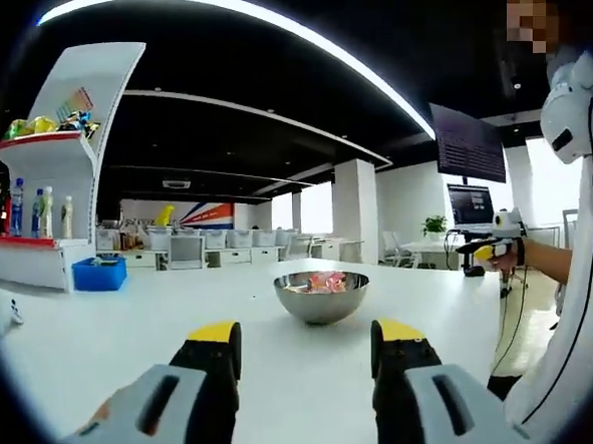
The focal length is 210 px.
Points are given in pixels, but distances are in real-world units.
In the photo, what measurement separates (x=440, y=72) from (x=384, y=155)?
2.81m

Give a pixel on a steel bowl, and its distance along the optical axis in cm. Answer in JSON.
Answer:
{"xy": [320, 297], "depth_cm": 33.2}

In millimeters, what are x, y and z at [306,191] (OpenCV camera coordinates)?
(295, -892, 6232)

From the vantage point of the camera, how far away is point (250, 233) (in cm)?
265.7

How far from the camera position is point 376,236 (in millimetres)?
4588

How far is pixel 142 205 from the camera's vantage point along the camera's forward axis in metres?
6.01

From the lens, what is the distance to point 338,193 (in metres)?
4.86

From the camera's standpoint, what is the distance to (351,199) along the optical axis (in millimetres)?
4536

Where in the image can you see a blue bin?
(99, 272)

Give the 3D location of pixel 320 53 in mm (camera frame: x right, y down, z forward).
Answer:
(252, -1921, 1834)

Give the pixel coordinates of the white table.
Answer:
(106,329)

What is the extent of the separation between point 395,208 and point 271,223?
3.64 metres

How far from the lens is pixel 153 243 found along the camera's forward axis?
6.200ft

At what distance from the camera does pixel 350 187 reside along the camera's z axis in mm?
4572

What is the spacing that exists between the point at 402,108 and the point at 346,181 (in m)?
2.47

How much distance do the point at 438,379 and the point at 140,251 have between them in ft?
8.38

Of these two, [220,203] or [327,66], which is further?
[220,203]

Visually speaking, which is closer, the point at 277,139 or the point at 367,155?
the point at 277,139

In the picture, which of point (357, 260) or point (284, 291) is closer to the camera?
point (284, 291)

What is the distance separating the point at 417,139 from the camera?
3614mm
